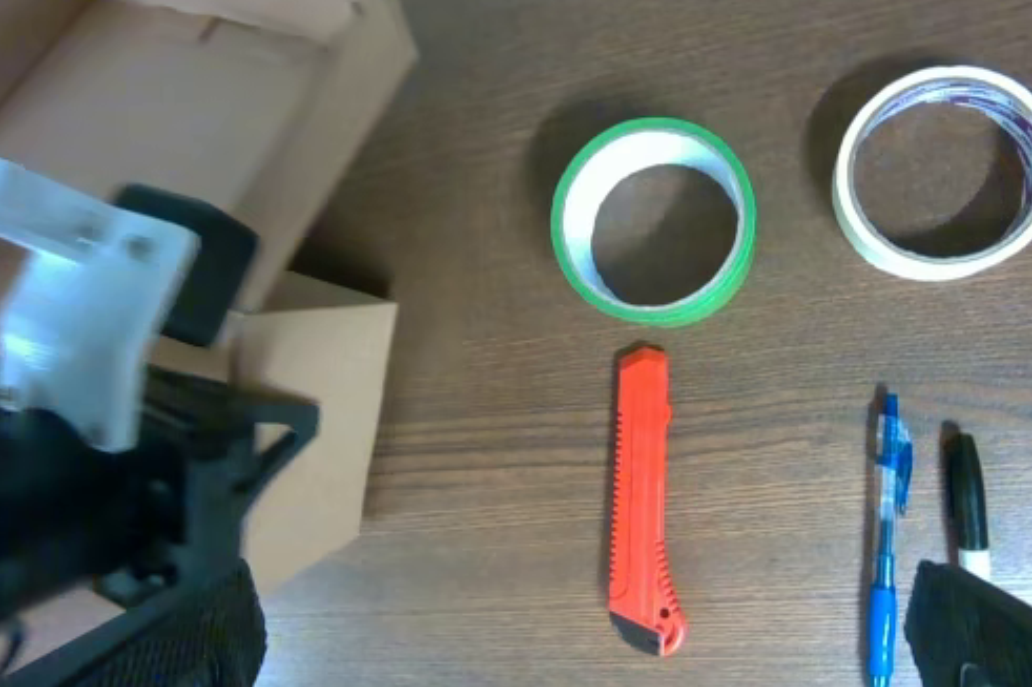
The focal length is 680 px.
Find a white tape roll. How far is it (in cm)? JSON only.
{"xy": [963, 85], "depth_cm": 29.7}
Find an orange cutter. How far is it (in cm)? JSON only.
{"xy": [646, 608], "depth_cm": 33.2}
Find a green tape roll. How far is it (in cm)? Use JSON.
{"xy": [646, 143], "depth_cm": 31.2}
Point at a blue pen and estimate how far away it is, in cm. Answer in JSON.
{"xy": [894, 438], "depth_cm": 31.2}
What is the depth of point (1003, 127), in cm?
30.9
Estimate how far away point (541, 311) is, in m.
0.360
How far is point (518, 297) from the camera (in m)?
0.363
